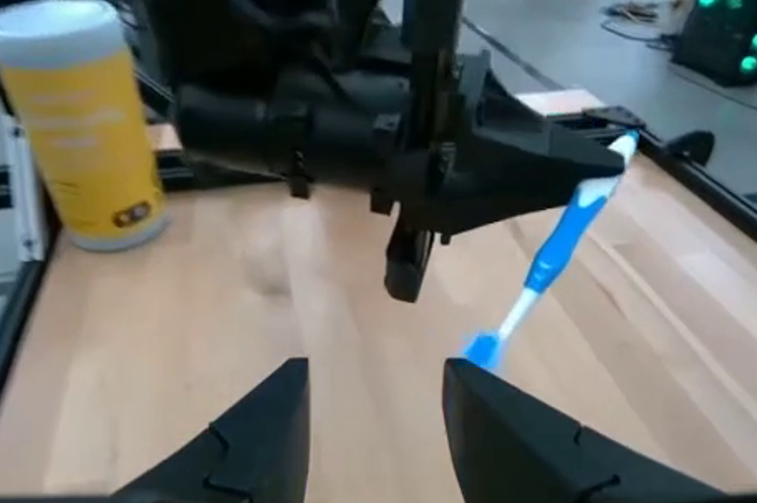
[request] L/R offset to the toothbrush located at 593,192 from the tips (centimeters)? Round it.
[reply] 10 centimeters right
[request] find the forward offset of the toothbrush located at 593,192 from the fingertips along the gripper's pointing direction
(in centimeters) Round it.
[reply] About 13 centimeters
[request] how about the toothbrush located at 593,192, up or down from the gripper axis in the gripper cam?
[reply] Up
